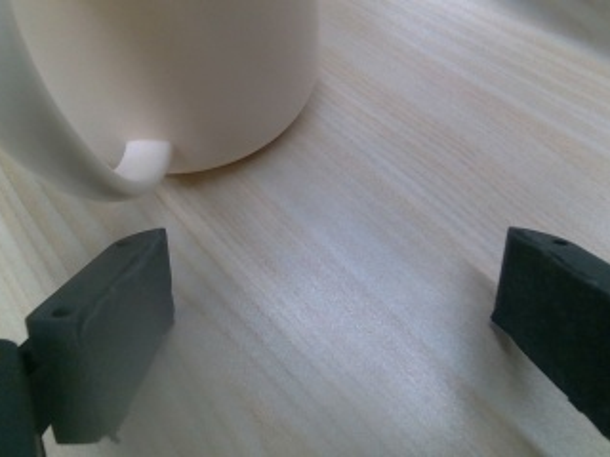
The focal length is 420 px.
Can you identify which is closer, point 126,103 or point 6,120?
point 6,120

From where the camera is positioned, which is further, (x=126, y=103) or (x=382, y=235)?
(x=382, y=235)

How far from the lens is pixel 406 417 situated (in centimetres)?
9.2

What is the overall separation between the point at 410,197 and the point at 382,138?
23 mm

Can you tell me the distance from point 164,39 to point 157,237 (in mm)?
40

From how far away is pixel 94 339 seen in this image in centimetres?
6.2

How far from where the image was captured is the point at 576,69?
14.6 centimetres

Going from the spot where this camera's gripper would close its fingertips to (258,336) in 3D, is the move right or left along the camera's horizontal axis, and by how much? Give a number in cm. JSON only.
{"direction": "left", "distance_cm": 1.8}

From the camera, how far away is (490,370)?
97 millimetres

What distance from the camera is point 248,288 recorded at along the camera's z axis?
0.106 meters

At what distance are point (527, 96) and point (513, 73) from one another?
0.011 metres

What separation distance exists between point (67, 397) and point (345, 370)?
58mm

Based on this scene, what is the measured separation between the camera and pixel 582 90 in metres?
0.141

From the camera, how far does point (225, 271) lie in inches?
4.27

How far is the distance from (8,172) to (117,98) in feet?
0.199

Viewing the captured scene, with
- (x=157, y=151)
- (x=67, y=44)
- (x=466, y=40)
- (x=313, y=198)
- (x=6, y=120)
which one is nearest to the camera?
(x=6, y=120)

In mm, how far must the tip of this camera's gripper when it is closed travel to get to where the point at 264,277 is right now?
19

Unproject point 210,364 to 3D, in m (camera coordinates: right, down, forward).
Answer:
(-0.022, 0.032, 0.097)

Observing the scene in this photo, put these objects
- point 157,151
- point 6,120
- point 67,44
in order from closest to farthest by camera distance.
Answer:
point 6,120
point 67,44
point 157,151

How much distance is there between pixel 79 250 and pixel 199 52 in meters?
0.063

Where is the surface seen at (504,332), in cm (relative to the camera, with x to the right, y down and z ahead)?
(4.9, 2.5, 10.1)

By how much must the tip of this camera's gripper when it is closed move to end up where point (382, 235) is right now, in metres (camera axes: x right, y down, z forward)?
(0.014, -0.007, 0.001)

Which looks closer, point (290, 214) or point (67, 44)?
point (67, 44)

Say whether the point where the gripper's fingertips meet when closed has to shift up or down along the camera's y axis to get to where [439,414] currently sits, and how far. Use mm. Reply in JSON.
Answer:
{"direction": "down", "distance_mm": 33}

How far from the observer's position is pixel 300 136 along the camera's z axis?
130 millimetres

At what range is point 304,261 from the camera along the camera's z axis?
0.110 meters

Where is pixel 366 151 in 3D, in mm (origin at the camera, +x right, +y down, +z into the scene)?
(19, -24, 127)
